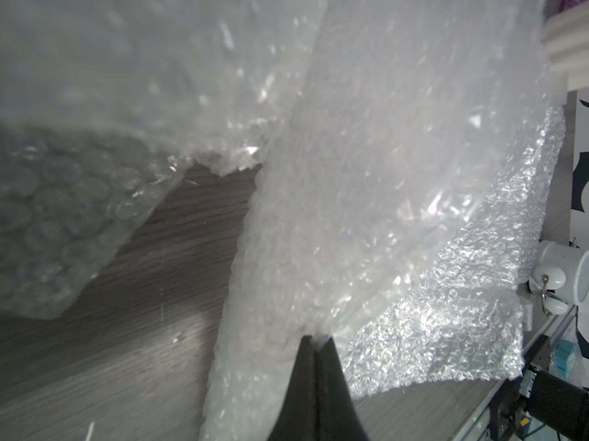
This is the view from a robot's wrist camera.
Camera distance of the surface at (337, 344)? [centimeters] 17.1 cm
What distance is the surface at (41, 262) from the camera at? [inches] 3.6 in
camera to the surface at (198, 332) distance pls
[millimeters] 124 mm
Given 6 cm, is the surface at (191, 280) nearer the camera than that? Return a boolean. false
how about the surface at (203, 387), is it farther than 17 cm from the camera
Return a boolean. false
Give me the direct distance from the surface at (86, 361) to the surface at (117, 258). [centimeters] 3.9 cm
